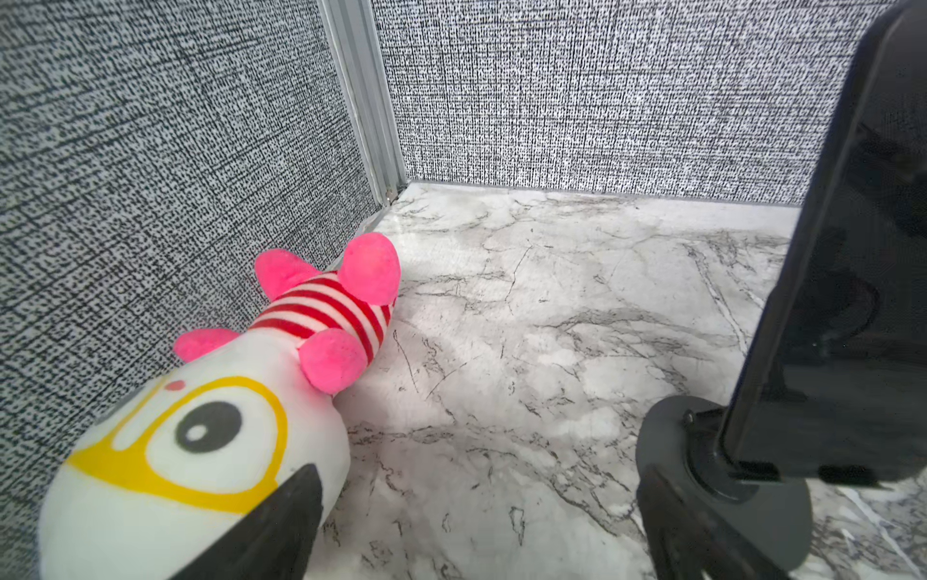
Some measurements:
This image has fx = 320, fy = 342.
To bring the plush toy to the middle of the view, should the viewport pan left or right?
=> left
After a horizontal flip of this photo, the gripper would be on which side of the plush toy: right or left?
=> left
